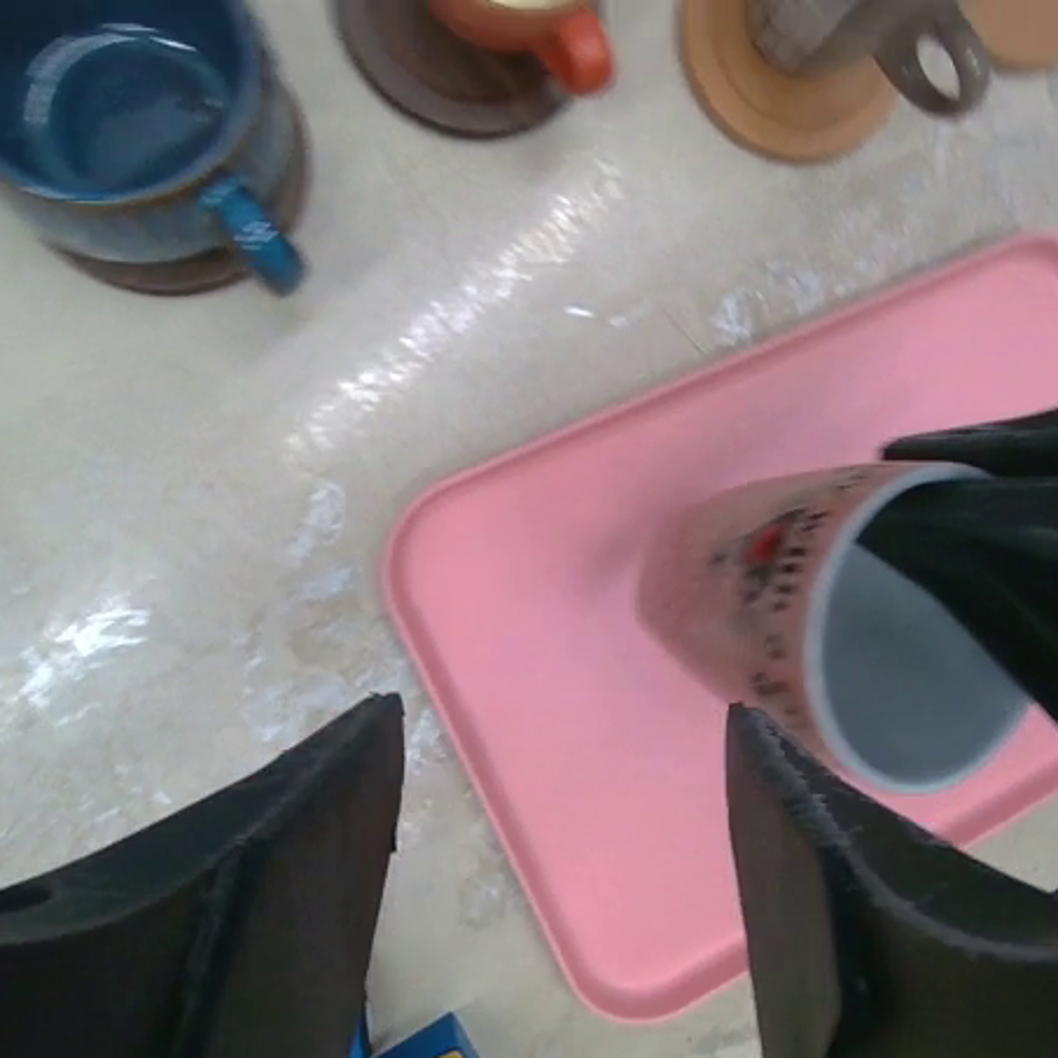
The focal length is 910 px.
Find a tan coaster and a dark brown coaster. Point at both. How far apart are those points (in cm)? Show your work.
Tan coaster: pixel (776, 115), depth ≈ 33.0 cm
Dark brown coaster: pixel (461, 87), depth ≈ 30.1 cm
Difference in the image plane ≈ 11.0 cm
Depth difference = 33.0 − 30.1 = 2.9 cm
Straight-line distance = √(difference in the image plane² + depth difference²) = √(11.0² + 2.9²) = 11.4 cm
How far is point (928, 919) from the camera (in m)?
0.064
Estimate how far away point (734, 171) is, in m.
0.335
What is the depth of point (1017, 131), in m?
0.362
